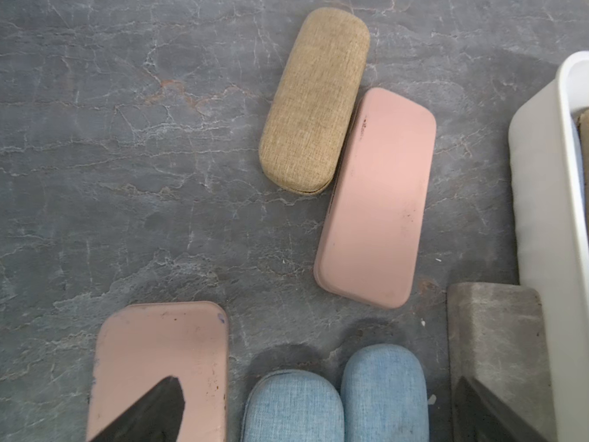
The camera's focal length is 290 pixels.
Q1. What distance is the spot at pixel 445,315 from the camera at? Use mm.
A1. 235 millimetres, roughly.

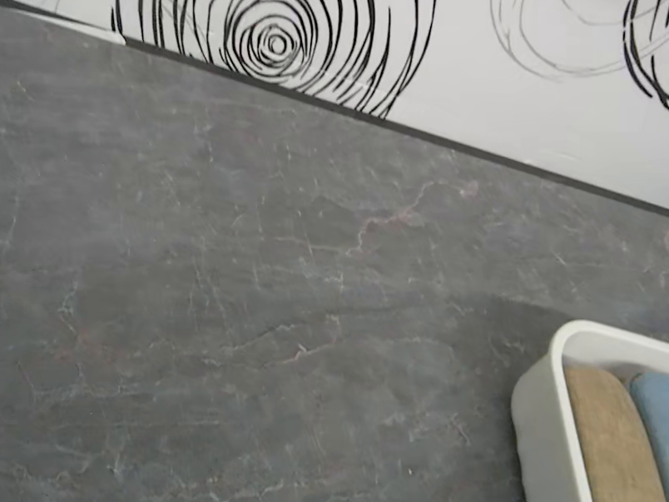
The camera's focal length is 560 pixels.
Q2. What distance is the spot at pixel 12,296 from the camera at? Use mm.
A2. 329 millimetres, roughly.

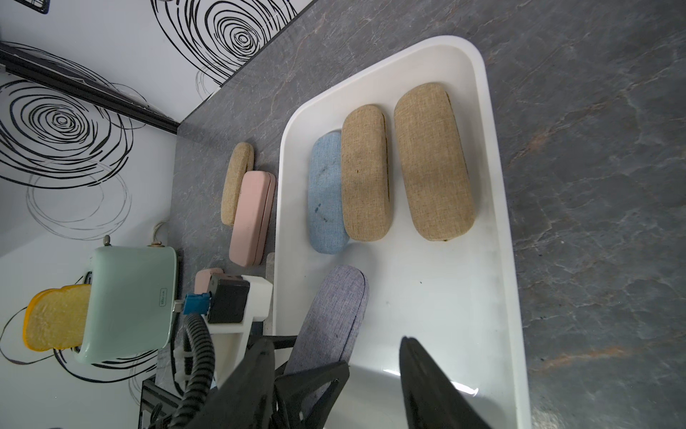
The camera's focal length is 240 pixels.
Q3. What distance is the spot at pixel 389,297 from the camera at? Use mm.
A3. 284 millimetres, roughly.

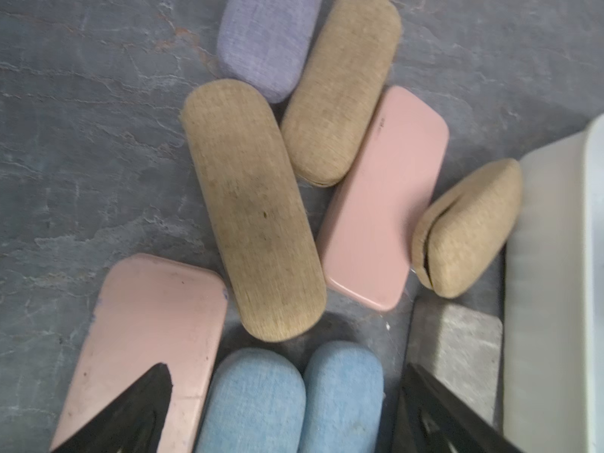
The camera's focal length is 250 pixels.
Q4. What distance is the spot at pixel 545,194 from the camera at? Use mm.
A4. 237 millimetres, roughly.

